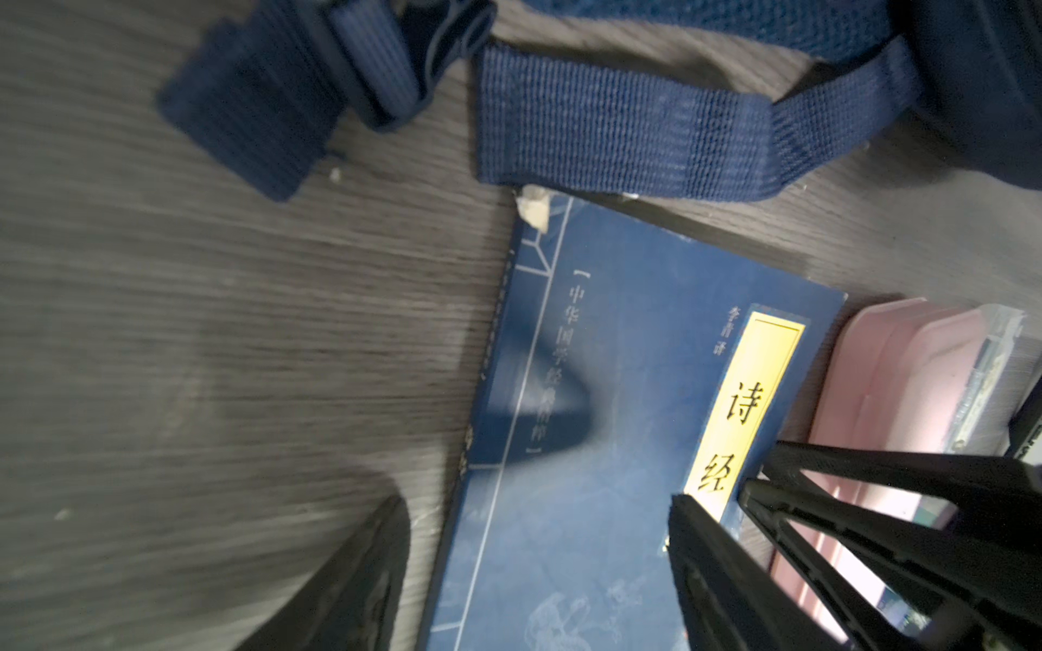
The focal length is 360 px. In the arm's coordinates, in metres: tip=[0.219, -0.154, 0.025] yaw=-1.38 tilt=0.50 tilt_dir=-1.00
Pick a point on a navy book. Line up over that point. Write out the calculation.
Navy book: at (609, 394)
Spot straight below the gripper: (524, 511)
Offset right in the image ≈ 0.026 m
Offset up in the image ≈ 0.028 m
Image right, in the arm's axes = (cos(yaw), sin(yaw)) = (cos(-1.38), sin(-1.38)) = (0.190, -0.982)
Image up, in the arm's axes = (-sin(yaw), cos(yaw)) = (0.982, 0.190)
Move = offset right · image right + offset up · image up = 0.026 · (0.190, -0.982) + 0.028 · (0.982, 0.190) = (0.032, -0.020) m
Target = tip + move = (0.219, -0.154) + (0.032, -0.020) = (0.251, -0.174) m
Distance to move = √(0.032² + (-0.020)²) = 0.038 m
Lined up to begin with (within 0.02 m)? 0.038 ≥ 0.02, so no
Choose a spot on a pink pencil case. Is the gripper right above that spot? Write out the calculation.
Pink pencil case: at (902, 384)
Spot straight below the gripper: (524, 511)
Offset right in the image ≈ 0.164 m
Offset up in the image ≈ 0.006 m
Image right, in the arm's axes = (cos(yaw), sin(yaw)) = (cos(-1.38), sin(-1.38)) = (0.190, -0.982)
Image up, in the arm's axes = (-sin(yaw), cos(yaw)) = (0.982, 0.190)
Move = offset right · image right + offset up · image up = 0.164 · (0.190, -0.982) + 0.006 · (0.982, 0.190) = (0.037, -0.160) m
Target = tip + move = (0.219, -0.154) + (0.037, -0.160) = (0.256, -0.314) m
Distance to move = √(0.037² + (-0.160)²) = 0.164 m
Lined up (within 0.02 m)? 0.164 ≥ 0.02, so no
